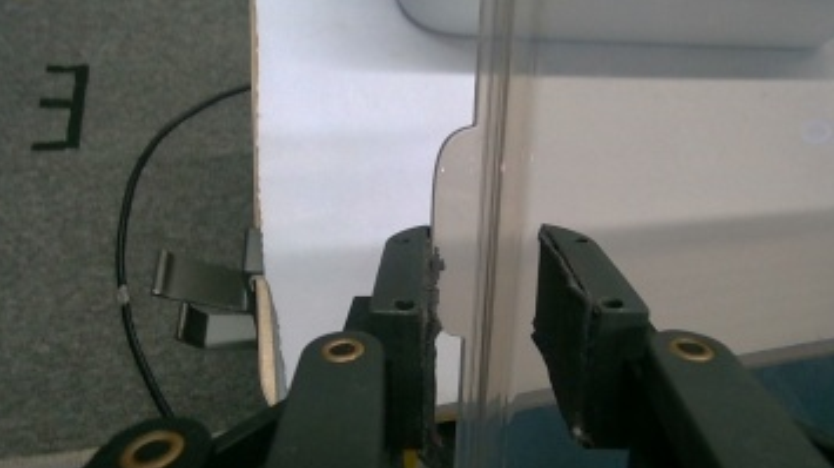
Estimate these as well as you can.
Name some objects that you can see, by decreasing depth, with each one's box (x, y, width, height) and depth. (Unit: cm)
1. black cable: [115, 85, 136, 331]; 82.0 cm
2. black metal clamp: [153, 228, 110, 120]; 23.0 cm

